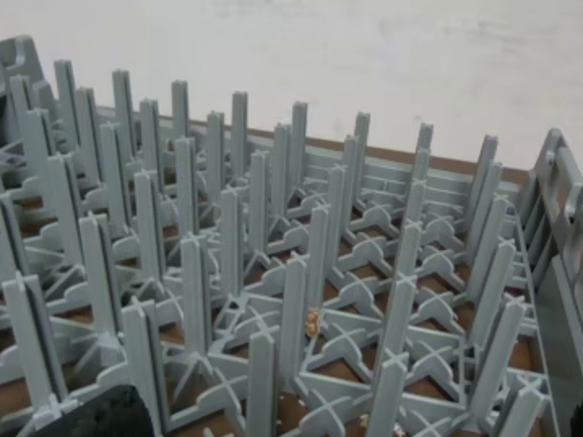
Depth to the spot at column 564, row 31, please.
Approximately 51.0 cm.
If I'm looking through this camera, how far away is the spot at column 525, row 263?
It's about 39.0 cm away.
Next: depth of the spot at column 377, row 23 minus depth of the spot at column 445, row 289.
My estimate is 17.0 cm.
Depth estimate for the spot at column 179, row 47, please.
60.3 cm or so.
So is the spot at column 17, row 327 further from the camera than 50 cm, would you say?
nope
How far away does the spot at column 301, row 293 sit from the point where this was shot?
Roughly 26.1 cm.
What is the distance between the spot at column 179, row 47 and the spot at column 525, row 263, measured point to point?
43.1 cm or so.
